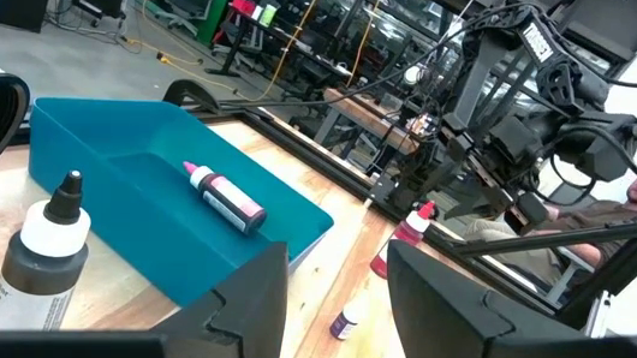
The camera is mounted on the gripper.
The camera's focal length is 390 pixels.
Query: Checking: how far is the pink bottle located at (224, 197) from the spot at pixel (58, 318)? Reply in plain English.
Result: Looks like 241 millimetres.
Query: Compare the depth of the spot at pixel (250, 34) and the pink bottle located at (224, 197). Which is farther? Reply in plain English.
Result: My answer is the spot at pixel (250, 34).
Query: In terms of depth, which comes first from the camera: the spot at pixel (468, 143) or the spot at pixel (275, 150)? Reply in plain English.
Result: Pretty sure it's the spot at pixel (468, 143).
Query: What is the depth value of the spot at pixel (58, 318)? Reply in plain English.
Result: I'd say 196 millimetres.
